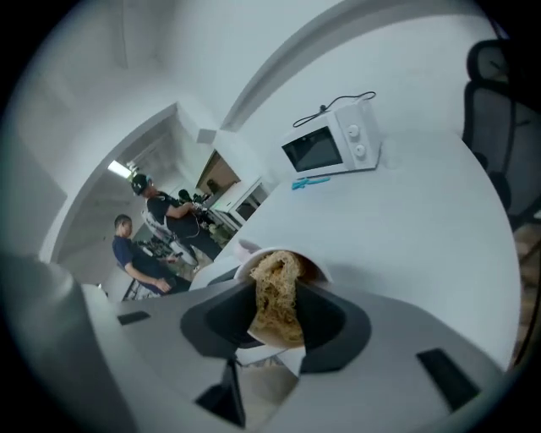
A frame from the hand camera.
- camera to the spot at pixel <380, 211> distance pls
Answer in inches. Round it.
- 11 in
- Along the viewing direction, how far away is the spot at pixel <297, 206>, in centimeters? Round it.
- 54 cm
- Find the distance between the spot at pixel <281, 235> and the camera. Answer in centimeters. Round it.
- 47 cm
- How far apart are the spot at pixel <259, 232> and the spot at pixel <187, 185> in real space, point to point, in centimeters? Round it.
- 549 cm
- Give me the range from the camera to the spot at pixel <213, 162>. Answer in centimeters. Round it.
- 244 cm
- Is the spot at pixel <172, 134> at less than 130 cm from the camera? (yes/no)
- no
